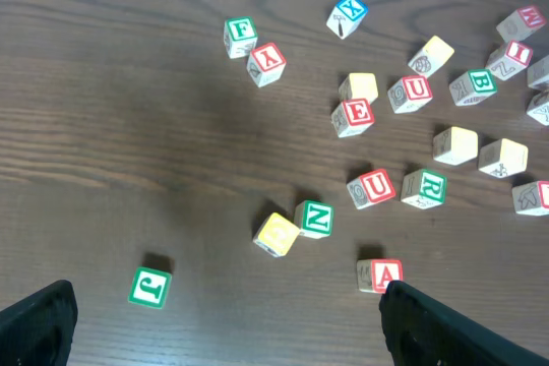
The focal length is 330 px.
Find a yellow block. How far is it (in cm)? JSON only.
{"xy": [279, 233], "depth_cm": 30.8}
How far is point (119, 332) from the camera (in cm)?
30.0
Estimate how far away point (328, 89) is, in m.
0.39
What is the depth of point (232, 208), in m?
0.34
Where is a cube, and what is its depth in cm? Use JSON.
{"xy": [434, 54], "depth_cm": 38.2}
